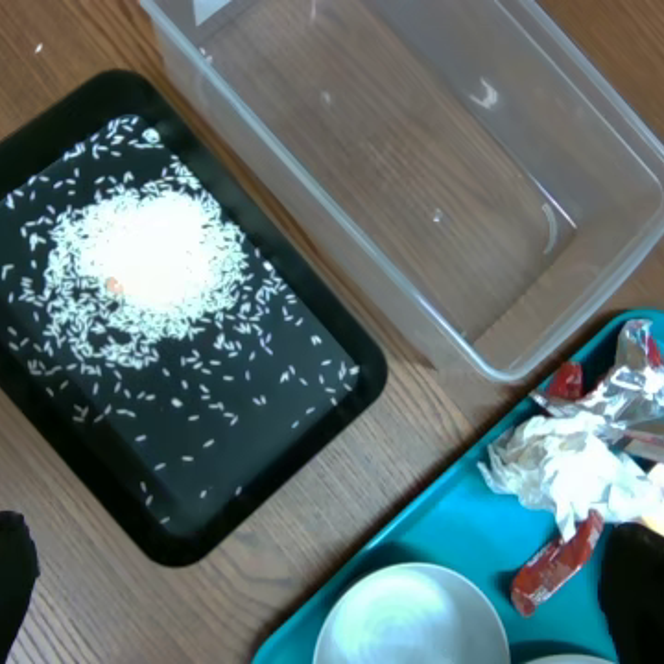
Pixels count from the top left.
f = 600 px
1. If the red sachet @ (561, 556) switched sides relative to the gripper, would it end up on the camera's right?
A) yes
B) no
B
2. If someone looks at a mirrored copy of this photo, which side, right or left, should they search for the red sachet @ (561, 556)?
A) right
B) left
B
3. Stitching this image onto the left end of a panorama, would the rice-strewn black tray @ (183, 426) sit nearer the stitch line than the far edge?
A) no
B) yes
A
